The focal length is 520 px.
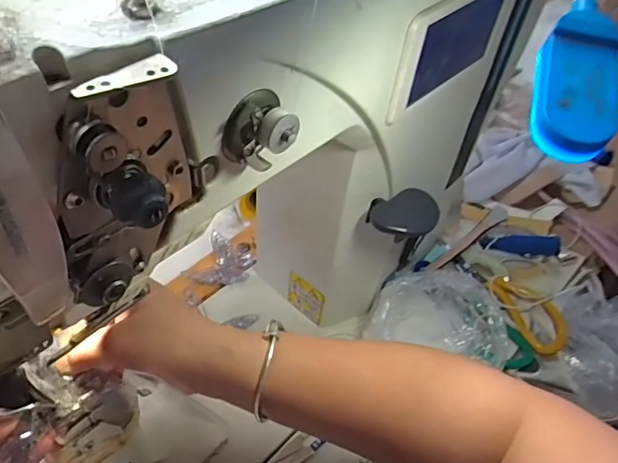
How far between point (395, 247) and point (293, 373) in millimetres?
263

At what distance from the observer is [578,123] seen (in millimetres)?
192

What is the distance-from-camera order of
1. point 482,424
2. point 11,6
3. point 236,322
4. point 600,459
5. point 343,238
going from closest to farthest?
point 11,6
point 600,459
point 482,424
point 343,238
point 236,322

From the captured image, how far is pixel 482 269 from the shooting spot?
0.65 metres

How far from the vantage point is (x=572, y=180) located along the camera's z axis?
2.495 feet

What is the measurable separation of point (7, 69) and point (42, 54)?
0.01m

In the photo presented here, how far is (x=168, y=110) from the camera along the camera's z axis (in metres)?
0.22

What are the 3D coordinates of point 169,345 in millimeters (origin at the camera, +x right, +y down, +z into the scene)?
(-86, 70, 318)

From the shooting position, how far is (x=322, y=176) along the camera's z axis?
44.3 cm

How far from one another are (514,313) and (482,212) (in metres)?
0.18

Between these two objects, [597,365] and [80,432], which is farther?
[597,365]

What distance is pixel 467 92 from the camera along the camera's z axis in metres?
0.48

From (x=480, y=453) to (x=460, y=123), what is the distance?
30.9 centimetres

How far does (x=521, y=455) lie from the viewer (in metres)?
0.30

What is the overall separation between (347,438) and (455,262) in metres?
0.37

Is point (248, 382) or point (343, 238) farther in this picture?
point (343, 238)

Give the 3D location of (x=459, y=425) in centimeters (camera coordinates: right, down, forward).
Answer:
(8.8, 11.4, 31.2)

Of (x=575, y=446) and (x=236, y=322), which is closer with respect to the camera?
(x=575, y=446)

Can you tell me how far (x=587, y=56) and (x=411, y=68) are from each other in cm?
14.6

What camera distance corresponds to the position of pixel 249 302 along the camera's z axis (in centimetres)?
61.4

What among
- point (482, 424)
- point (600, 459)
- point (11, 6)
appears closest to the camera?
point (11, 6)

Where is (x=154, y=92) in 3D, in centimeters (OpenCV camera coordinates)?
(-6.2, -5.6, 20.8)

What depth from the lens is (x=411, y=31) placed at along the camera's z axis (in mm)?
317
